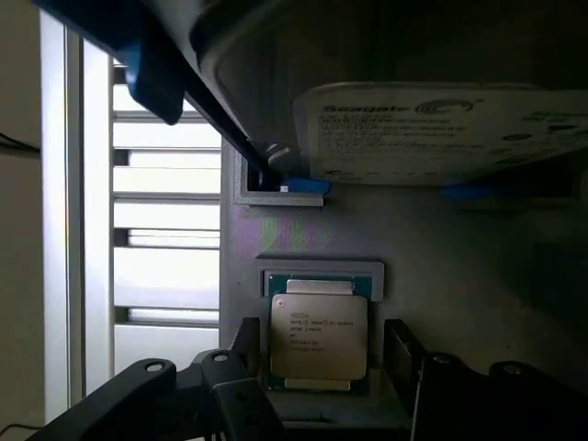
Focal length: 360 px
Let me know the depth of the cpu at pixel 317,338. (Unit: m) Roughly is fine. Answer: 0.15 metres.
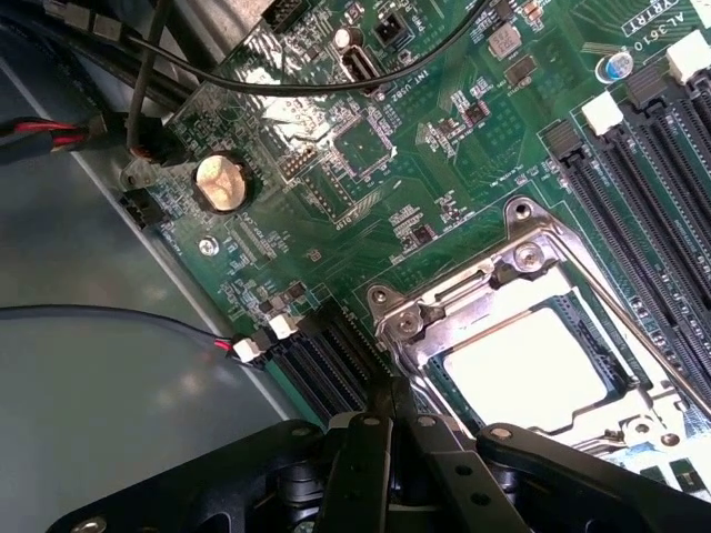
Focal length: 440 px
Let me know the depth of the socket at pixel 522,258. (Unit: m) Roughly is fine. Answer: 0.14 metres.
